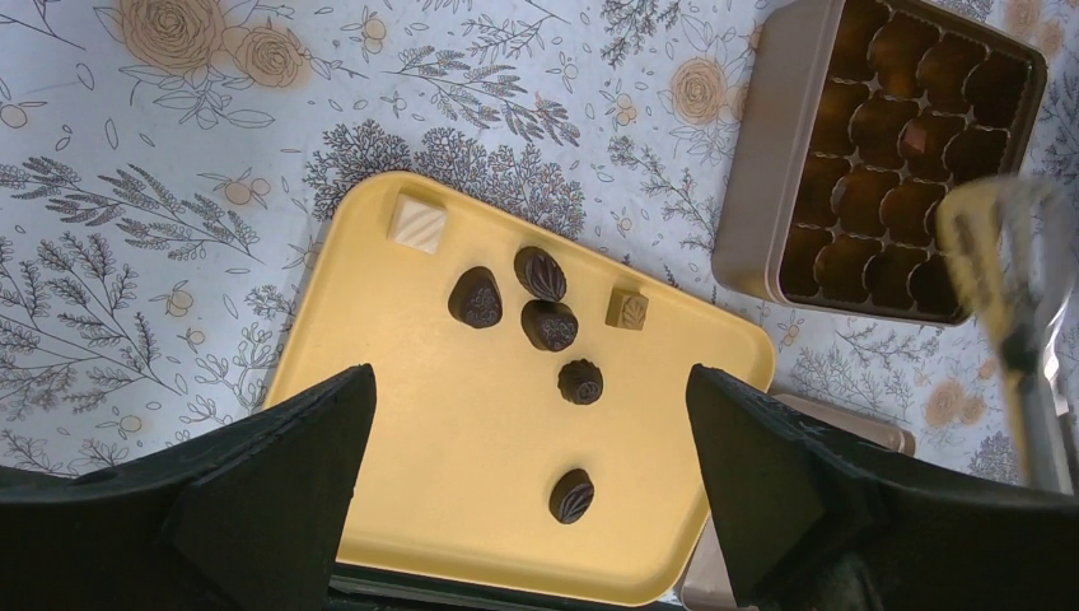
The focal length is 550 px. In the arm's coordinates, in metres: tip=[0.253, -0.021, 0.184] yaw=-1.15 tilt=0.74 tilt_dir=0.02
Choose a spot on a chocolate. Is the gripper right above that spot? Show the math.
Chocolate: at (473, 298)
Going straight down, the gripper lands at: (436, 287)
Error right in the image ≈ 0.019 m
Error up in the image ≈ -0.005 m
Image right, in the arm's axes = (cos(yaw), sin(yaw)) = (cos(-1.15), sin(-1.15)) = (0.408, -0.913)
Image up, in the arm's axes = (-sin(yaw), cos(yaw)) = (0.913, 0.408)
Move = error right · image right + error up · image up = 0.019 · (0.408, -0.913) + (-0.005) · (0.913, 0.408) = (0.003, -0.019) m
Goal = tip + move = (0.253, -0.021) + (0.003, -0.019) = (0.256, -0.040) m
Distance to move = √(0.003² + (-0.019)²) = 0.019 m
Lined up (within 0.02 m)? 0.019 < 0.02, so yes
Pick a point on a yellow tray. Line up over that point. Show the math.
Yellow tray: at (481, 435)
Going straight down, the gripper lands at: (436, 287)
Error right in the image ≈ 0.025 m
Error up in the image ≈ -0.094 m
Image right, in the arm's axes = (cos(yaw), sin(yaw)) = (cos(-1.15), sin(-1.15)) = (0.408, -0.913)
Image up, in the arm's axes = (-sin(yaw), cos(yaw)) = (0.913, 0.408)
Move = error right · image right + error up · image up = 0.025 · (0.408, -0.913) + (-0.094) · (0.913, 0.408) = (-0.076, -0.061) m
Goal = tip + move = (0.253, -0.021) + (-0.076, -0.061) = (0.177, -0.082) m
Distance to move = √((-0.076)² + (-0.061)²) = 0.097 m
Lined up before moving (within 0.02 m)? 0.097 ≥ 0.02, so no
